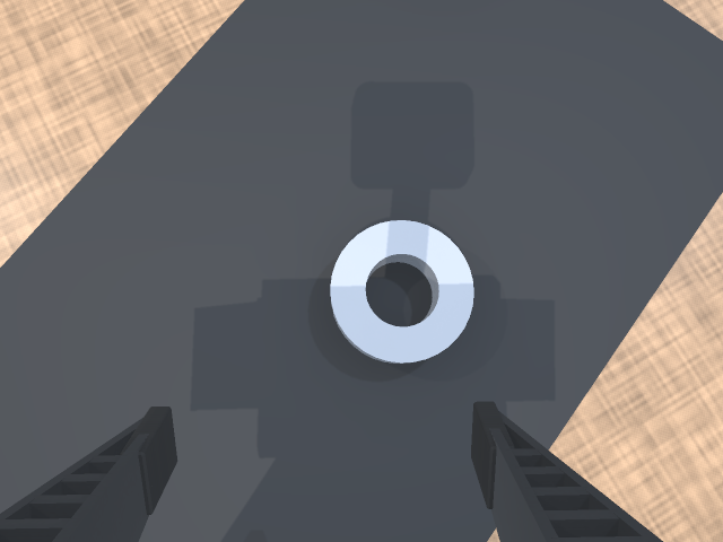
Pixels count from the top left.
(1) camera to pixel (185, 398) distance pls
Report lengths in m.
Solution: 0.261
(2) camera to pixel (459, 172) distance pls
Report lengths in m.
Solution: 0.284
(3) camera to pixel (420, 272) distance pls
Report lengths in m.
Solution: 0.275
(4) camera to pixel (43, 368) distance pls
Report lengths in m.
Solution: 0.261
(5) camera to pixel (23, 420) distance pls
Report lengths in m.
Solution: 0.257
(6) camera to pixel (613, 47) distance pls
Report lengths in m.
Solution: 0.299
